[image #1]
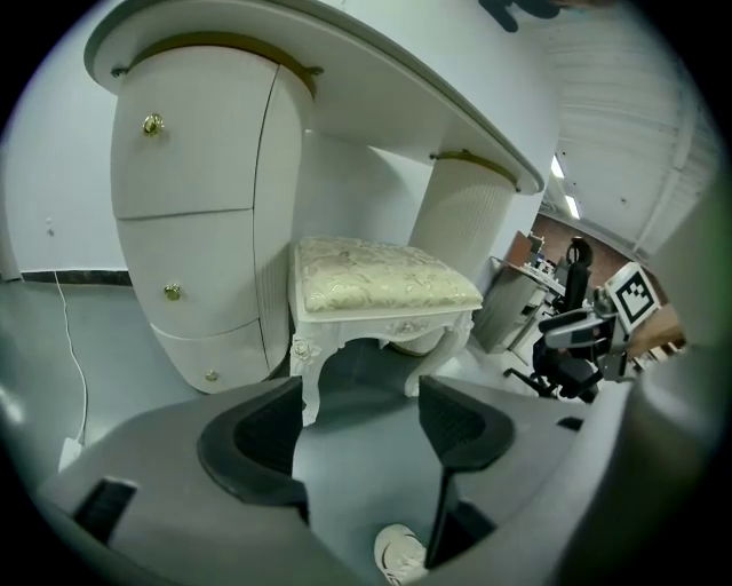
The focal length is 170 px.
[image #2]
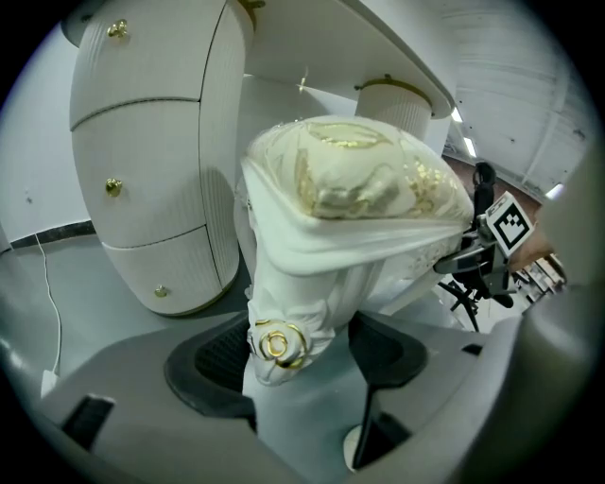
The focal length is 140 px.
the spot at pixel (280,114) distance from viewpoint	528 mm
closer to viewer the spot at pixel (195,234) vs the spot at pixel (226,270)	the spot at pixel (195,234)
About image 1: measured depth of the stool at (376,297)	221 mm
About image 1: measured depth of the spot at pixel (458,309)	305 mm
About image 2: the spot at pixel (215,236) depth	312 mm
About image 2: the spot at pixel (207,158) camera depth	222 mm
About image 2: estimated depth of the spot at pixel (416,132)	337 mm
